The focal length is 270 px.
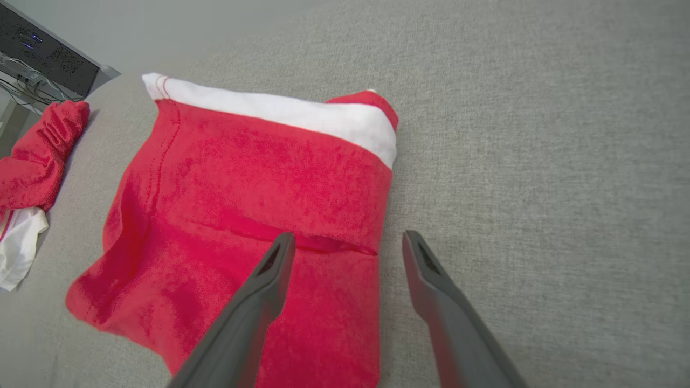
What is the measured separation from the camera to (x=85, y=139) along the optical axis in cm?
35.6

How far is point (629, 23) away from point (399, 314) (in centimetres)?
20.7

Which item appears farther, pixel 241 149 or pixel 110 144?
pixel 110 144

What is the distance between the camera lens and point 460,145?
0.486 feet

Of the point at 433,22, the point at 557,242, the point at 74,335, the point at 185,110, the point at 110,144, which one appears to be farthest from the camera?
the point at 110,144

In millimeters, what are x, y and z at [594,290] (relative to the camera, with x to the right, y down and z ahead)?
(103, 40, 106)

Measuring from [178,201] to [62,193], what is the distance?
1.057 feet

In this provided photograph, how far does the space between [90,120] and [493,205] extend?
52.2 centimetres

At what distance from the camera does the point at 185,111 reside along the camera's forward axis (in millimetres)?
143

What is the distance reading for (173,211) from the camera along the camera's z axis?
14.8 centimetres

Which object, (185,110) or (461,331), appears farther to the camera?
(185,110)

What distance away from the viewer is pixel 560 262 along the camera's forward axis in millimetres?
113

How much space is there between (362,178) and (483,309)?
8.0 centimetres

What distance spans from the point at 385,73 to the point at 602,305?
173mm

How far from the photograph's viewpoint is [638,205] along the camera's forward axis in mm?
110

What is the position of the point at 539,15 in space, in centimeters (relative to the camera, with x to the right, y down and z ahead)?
(12.5, -11.5, 16.4)

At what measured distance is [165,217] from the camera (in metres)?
0.150

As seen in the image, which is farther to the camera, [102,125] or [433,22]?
[102,125]

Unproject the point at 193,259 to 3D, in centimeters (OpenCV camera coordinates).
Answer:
(-8.4, 3.6, 14.8)

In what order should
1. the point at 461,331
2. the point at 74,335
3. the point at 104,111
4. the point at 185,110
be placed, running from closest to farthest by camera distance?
the point at 461,331
the point at 185,110
the point at 74,335
the point at 104,111

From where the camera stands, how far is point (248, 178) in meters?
0.134

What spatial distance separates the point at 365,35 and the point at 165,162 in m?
0.175

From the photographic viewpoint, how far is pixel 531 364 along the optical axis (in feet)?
0.349
